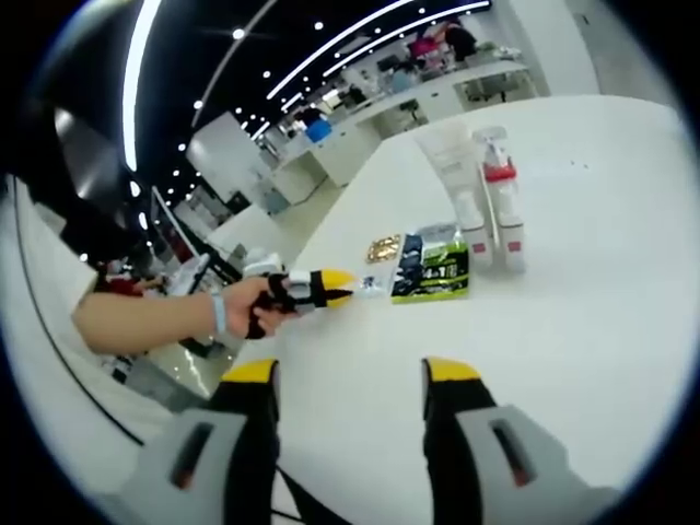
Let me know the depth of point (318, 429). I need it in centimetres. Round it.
24cm

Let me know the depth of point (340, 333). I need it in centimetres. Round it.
34cm

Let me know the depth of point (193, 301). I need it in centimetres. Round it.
27cm

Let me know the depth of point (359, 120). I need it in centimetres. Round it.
229cm

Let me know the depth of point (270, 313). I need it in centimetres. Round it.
34cm

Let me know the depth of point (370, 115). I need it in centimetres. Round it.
218cm

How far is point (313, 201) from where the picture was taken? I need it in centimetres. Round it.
335cm

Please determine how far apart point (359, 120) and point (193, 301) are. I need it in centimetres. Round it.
264cm

